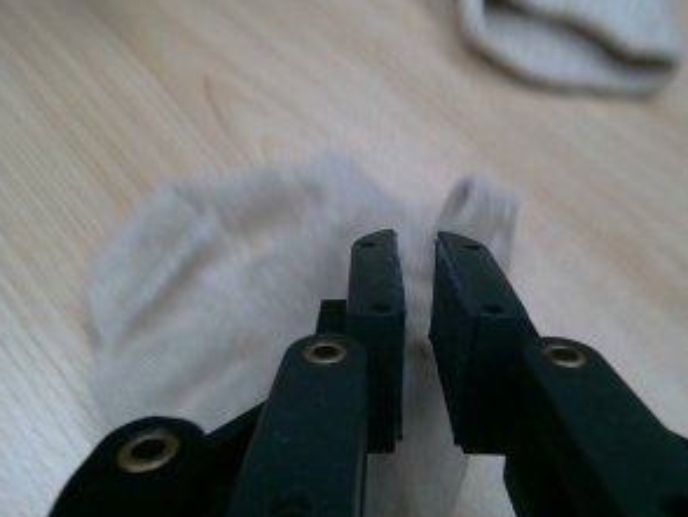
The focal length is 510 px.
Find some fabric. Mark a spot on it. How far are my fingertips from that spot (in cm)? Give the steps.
Where the fingertips would meet: at (413, 286), depth: about 11.2 cm
Fabric: at (576, 31), depth: about 17.4 cm
Ahead = object depth - fingertip depth = 17.4 - 11.2 = 6.2 cm
Right of the fingertips: about 6.1 cm
Down from the fingertips: about -8.4 cm
Straight-line distance = sqrt(ahead^2 + right^2 + down^2) = sqrt(6.2^2 + 6.1^2 + (-8.4)^2) = 12.1 cm
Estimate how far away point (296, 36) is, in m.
0.180
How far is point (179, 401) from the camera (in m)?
0.090
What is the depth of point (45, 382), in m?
0.112
